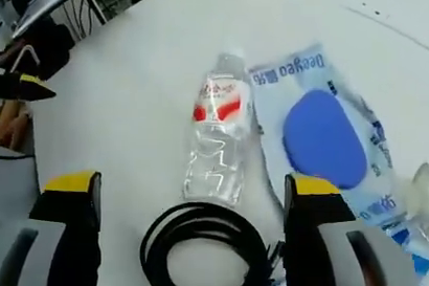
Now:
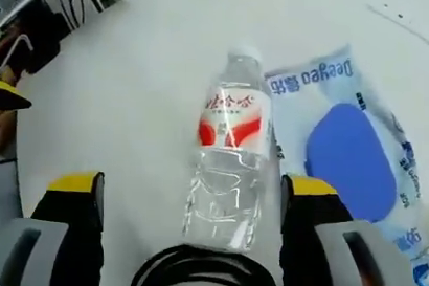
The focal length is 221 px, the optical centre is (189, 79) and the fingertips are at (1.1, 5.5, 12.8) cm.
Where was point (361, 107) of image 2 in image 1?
[333, 93]
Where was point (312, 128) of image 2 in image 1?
[288, 110]
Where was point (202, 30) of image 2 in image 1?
[197, 36]
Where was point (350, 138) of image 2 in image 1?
[322, 118]
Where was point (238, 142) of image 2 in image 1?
[223, 117]
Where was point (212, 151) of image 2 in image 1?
[204, 125]
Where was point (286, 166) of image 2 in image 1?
[266, 141]
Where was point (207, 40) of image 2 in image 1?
[201, 44]
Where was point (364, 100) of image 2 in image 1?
[335, 86]
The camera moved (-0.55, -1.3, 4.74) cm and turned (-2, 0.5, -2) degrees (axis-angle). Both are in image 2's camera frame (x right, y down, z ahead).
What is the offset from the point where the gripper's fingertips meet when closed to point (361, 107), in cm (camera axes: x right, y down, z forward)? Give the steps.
Same point in image 1: (333, 93)
Lens distortion: too large to triangulate
Estimated depth ≈ 16.2 cm
Right of the camera ≈ 16.3 cm
Down from the camera ≈ 2.7 cm
From the fingertips = (right, down, depth) − fingertips = (16.3, 2.7, 16.2) − (1.1, 5.5, 12.8) = (15.2, -2.8, 3.4) cm
Is that point where the fingertips would close? no
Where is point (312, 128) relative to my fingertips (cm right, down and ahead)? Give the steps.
Same point in image 1: (288, 110)
Lens distortion: too large to triangulate
Estimated depth ≈ 16.5 cm
Right of the camera ≈ 10.5 cm
Down from the camera ≈ 4.2 cm
From the fingertips = (right, down, depth) − fingertips = (10.5, 4.2, 16.5) − (1.1, 5.5, 12.8) = (9.4, -1.3, 3.7) cm
Is that point where the fingertips would close? no
